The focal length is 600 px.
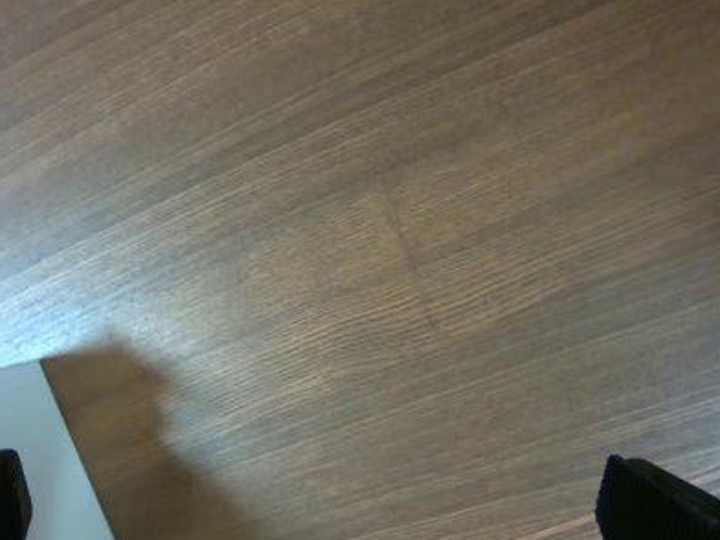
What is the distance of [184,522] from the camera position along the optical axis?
0.38 m

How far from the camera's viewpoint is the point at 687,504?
7.9 centimetres

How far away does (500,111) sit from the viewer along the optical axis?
1.139 feet

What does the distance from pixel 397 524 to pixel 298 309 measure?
0.461 feet

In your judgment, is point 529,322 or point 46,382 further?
point 46,382

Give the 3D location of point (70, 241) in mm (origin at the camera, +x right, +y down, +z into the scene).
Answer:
(-193, -19, 386)

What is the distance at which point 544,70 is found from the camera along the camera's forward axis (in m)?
0.34

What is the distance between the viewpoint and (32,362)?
15.06 inches

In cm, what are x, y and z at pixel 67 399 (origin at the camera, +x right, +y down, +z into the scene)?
(-19.5, 8.6, 38.6)

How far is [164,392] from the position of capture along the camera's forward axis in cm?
37.7

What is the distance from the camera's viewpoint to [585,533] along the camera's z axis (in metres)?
0.34

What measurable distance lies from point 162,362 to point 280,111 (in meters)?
0.18

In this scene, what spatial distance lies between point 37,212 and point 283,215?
172mm

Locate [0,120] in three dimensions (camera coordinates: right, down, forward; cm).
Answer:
(-24.7, -10.3, 39.3)

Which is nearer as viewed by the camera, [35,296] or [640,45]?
[640,45]

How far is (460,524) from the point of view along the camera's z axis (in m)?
0.35

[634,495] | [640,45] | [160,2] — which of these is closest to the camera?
[634,495]

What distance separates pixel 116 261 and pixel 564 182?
28.1 cm

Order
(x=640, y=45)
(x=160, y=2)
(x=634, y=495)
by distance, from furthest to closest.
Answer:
(x=160, y=2), (x=640, y=45), (x=634, y=495)

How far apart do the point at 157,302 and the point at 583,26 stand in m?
0.30

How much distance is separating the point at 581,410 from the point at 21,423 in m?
0.33

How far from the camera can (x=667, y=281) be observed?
33.5 cm
